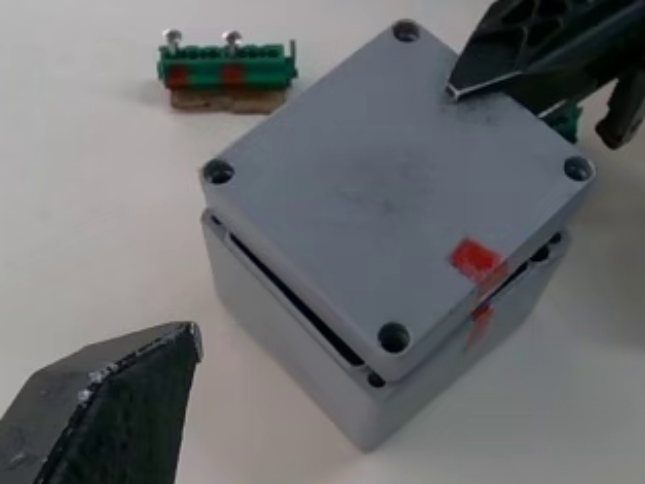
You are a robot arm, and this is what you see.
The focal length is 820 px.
The distance from the camera to the surface at (x=155, y=145) is 29.3 cm.
The estimated depth of the surface at (x=289, y=305) from the camera is 20.4 cm.
The distance from the camera to the surface at (x=132, y=429) comes out to 8.1 cm.
